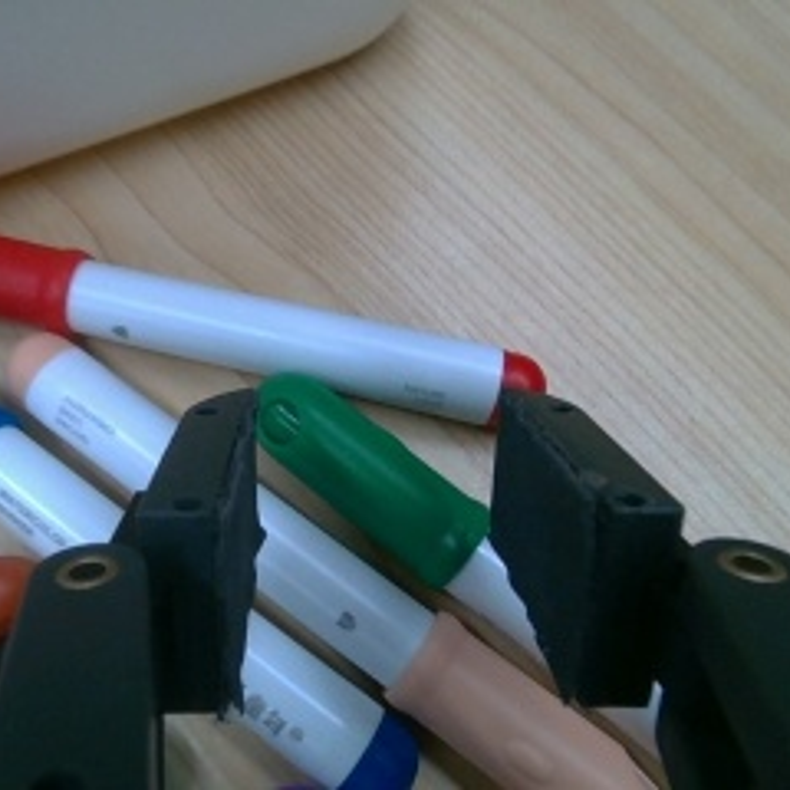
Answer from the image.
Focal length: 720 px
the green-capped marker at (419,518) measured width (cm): 1.6
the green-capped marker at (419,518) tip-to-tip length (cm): 4.6
